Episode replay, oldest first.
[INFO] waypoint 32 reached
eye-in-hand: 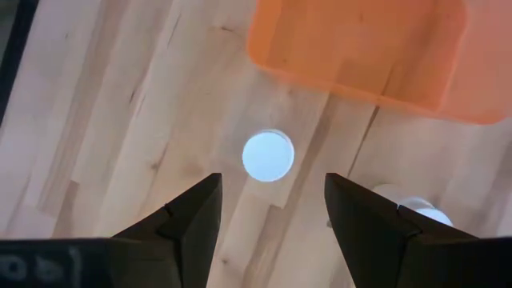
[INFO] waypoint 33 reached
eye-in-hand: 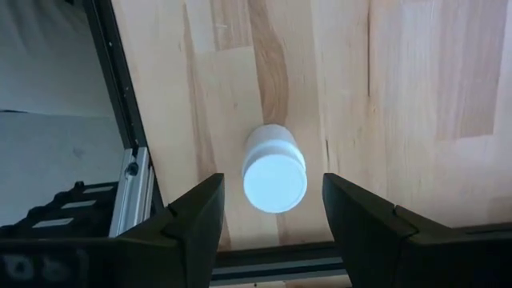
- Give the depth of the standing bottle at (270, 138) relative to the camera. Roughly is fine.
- 7 in.
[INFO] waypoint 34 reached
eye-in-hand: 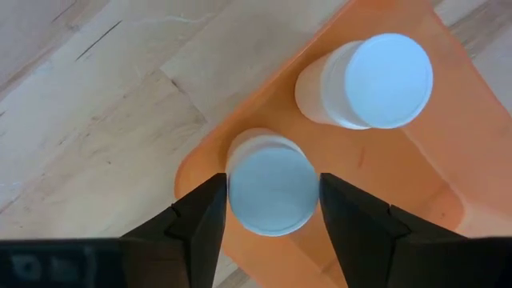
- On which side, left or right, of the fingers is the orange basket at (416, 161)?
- Right.
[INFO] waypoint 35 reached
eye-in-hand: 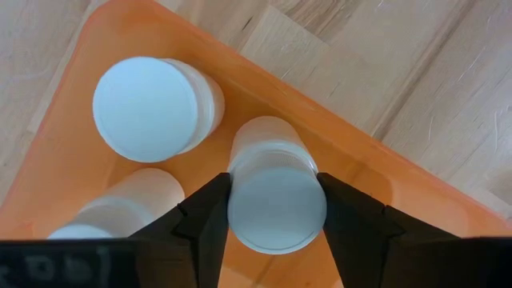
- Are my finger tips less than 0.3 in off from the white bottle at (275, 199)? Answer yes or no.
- No.
